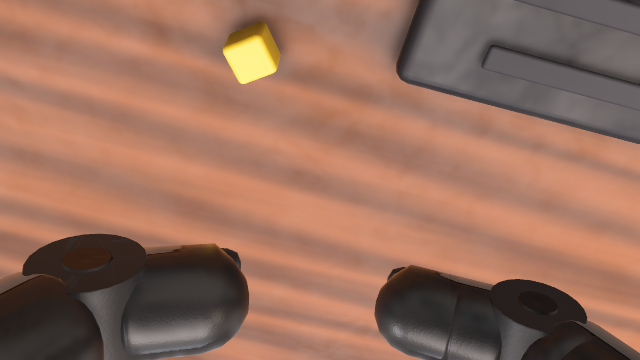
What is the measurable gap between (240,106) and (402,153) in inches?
3.89

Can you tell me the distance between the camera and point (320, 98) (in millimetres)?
316

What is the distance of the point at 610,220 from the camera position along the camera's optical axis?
35.7 cm

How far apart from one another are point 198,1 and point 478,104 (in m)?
0.160

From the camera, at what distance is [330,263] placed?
391mm

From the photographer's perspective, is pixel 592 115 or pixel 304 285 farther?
pixel 304 285

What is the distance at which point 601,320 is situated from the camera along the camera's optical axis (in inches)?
16.24

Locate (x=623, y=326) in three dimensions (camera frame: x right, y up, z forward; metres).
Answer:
(0.224, -0.108, 0.415)

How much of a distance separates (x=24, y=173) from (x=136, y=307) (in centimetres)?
28.1

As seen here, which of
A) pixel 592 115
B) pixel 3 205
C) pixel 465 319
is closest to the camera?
pixel 465 319

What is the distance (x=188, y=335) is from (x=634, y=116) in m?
0.265

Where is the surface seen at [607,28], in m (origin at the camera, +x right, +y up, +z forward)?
(0.136, 0.072, 0.267)

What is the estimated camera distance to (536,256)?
0.378m

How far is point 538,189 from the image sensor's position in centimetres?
34.6

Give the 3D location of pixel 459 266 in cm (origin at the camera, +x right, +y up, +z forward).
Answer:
(9.6, -5.9, 38.7)

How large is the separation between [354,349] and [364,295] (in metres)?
0.063

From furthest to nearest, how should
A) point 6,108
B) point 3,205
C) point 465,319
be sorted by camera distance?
point 3,205 > point 6,108 > point 465,319

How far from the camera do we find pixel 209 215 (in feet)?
1.216

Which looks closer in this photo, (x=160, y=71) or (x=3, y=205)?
(x=160, y=71)

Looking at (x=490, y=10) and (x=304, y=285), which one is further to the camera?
(x=304, y=285)

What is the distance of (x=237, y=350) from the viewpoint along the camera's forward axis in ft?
1.487

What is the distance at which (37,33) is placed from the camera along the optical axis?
0.301m

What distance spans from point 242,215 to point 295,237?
3.9 centimetres
